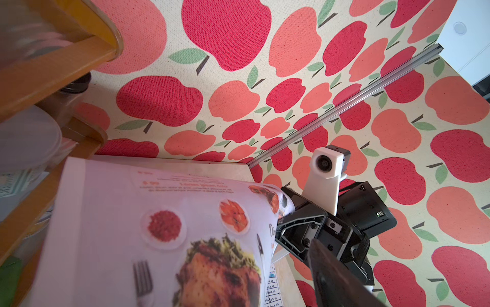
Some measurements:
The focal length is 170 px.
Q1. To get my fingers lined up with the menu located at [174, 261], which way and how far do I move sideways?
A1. 3 cm to the left

